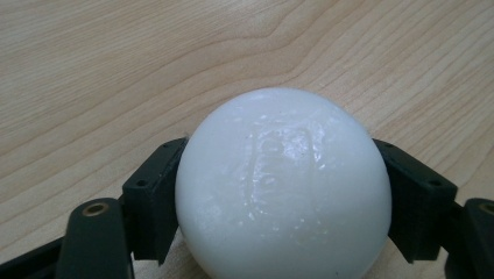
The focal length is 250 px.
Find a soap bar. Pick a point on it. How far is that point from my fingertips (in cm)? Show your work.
Where the fingertips would meet: at (268, 156), depth ≈ 11.4 cm
Soap bar: at (283, 191), depth ≈ 6.4 cm
Forward = object depth - fingertip depth = 6.4 - 11.4 = -5.0 cm
Right of the fingertips ≈ 0.0 cm
Down from the fingertips ≈ 0.6 cm
Straight-line distance = √(forward² + right² + down²) = √((-5.0)² + 0.0² + 0.6²) = 5.0 cm
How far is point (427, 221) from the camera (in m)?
0.065
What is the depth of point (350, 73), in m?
0.125
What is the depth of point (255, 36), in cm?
13.4
